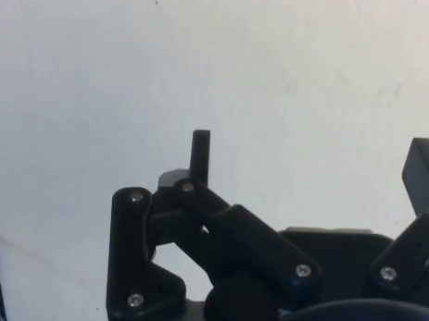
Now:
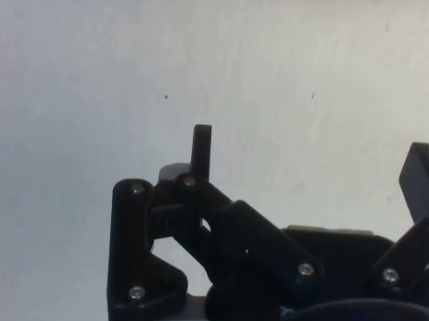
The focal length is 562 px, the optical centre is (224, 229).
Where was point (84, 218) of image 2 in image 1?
[96, 130]
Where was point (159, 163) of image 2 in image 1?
[157, 71]
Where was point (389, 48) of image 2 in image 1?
out of view
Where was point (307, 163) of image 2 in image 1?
[295, 62]
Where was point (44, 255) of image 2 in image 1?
[65, 167]
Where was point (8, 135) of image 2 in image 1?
[19, 53]
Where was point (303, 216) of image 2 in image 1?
[297, 116]
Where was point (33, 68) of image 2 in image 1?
out of view
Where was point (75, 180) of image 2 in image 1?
[83, 93]
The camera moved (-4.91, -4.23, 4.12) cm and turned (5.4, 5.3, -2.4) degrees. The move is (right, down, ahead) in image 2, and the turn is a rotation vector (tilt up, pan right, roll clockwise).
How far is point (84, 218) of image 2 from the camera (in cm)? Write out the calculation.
Match in image 1: (96, 130)
Lens distortion: small
Without the rotation = (96, 130) rotated by (-5.4, -5.3, 2.4) degrees = (45, 176)
Shift in y = 176 - 218 = -42 px
Pixels from centre = 176 - 229 = -53 px
Depth = (focal length × move down - pixels from centre × move ahead) / shift = (562 × (-4.23) - (-53) × 4.12) / (-42) = (-2377.26 - (-218.36)) / (-42) = -2158.9 / (-42) = 51.4 cm
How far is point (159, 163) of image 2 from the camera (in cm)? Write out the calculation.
Match in image 1: (157, 71)
Lens distortion: small
Without the rotation = (157, 71) rotated by (-5.4, -5.3, 2.4) degrees = (111, 121)
Shift in x = 111 - 159 = -48 px
Pixels from centre = 111 - 224 = -113 px
Depth = (focal length × move right - pixels from centre × move ahead) / shift = (562 × (-4.91) - (-113) × 4.12) / (-48) = (-2759.42 - (-465.56)) / (-48) = -2293.86 / (-48) = 47.8 cm
